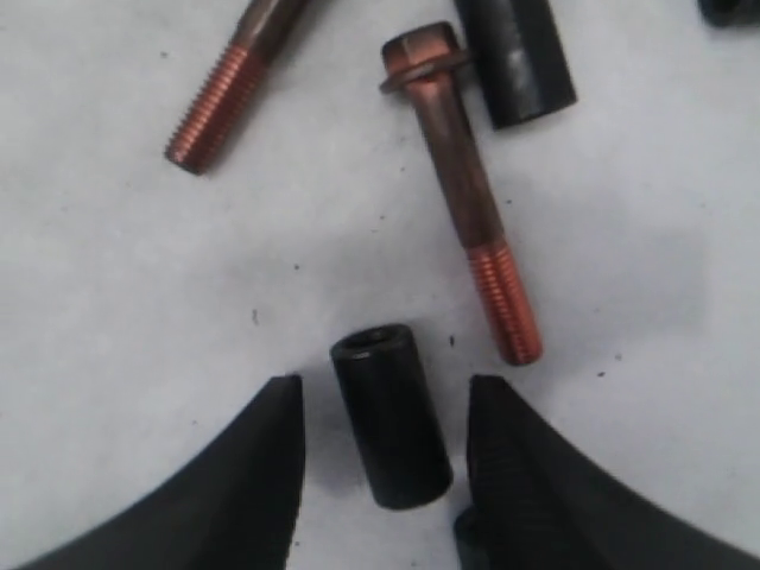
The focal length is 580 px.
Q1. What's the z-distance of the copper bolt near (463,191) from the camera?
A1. 4.6 in

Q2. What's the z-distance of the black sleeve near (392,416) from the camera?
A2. 4.4 in

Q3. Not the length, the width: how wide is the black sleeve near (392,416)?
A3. 0.6 in

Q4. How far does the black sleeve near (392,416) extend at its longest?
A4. 1.4 in

